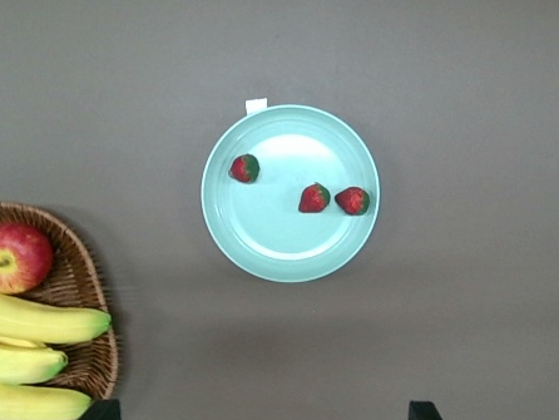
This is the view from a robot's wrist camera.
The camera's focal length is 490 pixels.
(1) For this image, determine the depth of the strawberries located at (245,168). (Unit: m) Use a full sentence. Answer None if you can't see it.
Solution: The strawberries located at (245,168) lies at roughly 0.526 meters from the camera.
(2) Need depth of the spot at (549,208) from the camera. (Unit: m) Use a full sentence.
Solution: From the viewpoint of this photo, the spot at (549,208) is 0.558 meters away.
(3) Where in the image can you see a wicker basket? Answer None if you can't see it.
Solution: (84,286)
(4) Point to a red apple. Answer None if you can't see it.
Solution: (11,258)
